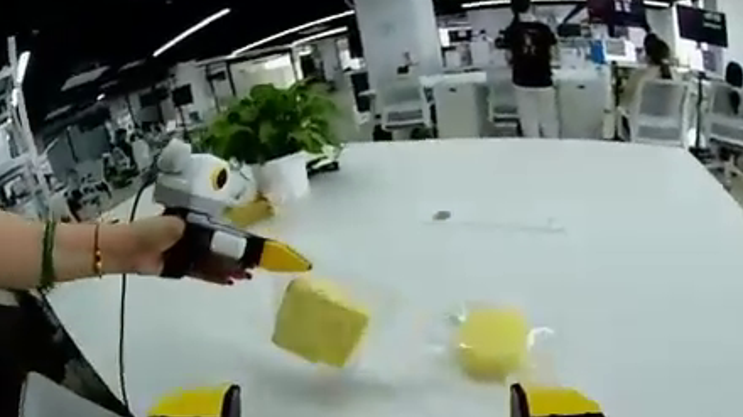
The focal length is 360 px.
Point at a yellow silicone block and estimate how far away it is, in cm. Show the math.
Location: (321, 326)
Opposite edges: (282, 304), (359, 340)
Size in the image = √((359 - 282)² + (340 - 304)²) = 85 px
Actual size ≈ 8.6 cm
Depth = focal length × actual size / size in the image = 360 × 8.6 / 85 = 36.4 cm
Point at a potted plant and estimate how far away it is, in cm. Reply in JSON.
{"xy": [276, 127], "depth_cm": 82.0}
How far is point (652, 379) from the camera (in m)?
0.272
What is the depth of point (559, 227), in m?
0.576
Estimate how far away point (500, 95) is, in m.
2.961
